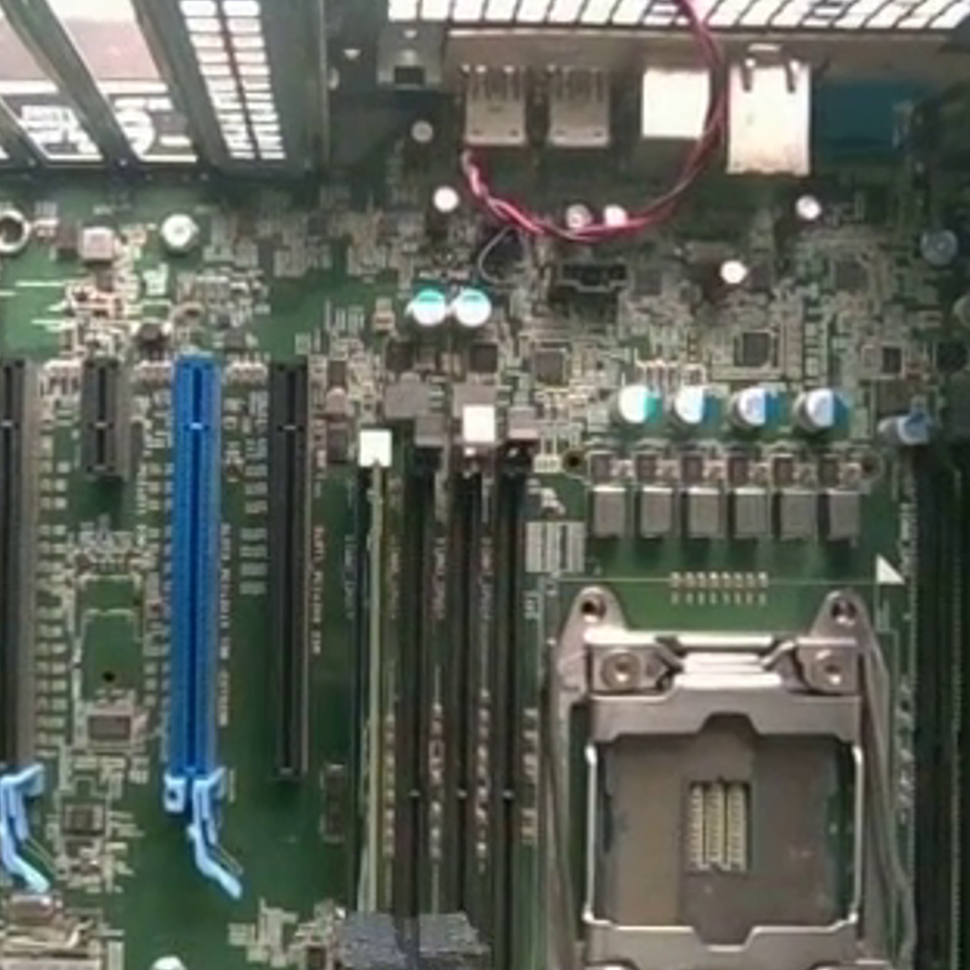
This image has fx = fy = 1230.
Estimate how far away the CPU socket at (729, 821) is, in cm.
27.2
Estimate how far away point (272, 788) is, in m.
0.273
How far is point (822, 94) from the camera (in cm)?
26.4
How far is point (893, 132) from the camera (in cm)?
27.3
